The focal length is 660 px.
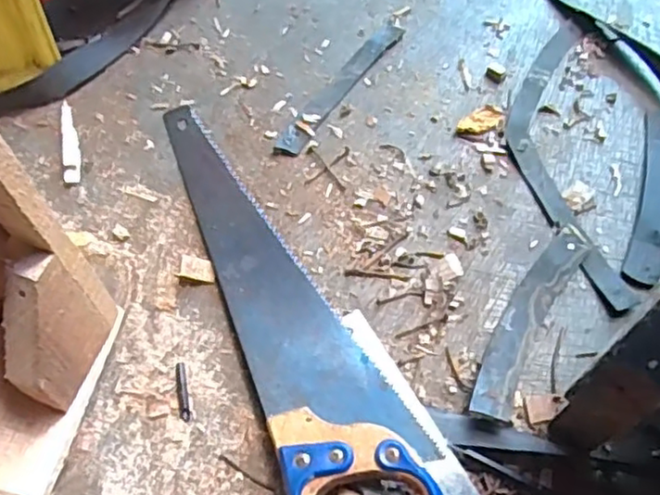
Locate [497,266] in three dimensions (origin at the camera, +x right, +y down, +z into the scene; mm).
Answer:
(157, 18, 622)

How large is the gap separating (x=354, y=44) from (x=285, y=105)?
11.5 centimetres

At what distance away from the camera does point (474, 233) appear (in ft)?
2.091

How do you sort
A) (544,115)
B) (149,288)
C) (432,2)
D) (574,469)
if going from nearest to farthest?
(574,469), (149,288), (544,115), (432,2)

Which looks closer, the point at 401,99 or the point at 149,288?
the point at 149,288

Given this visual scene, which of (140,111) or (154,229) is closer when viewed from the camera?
(154,229)

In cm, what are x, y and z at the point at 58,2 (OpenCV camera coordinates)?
(-31.2, -28.3, 76.6)

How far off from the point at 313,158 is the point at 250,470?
1.006 ft

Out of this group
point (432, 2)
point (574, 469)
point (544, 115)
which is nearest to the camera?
point (574, 469)

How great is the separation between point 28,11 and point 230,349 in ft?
1.257

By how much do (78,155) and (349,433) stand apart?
395mm

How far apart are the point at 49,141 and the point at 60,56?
0.092 metres

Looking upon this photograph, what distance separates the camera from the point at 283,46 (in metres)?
0.747

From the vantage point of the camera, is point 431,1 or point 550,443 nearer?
point 550,443

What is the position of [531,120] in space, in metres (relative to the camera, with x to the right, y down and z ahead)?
(0.211, -0.133, 0.695)

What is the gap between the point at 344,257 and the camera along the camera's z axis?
0.624m

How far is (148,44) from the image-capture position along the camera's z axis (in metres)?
0.744

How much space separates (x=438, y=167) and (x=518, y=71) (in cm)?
15.7

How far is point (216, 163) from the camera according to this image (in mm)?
670

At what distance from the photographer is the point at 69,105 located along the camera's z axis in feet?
2.308

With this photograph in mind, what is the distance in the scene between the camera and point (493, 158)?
675 mm

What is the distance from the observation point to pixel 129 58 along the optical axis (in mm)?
733

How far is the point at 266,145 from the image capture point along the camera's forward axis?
2.236 ft
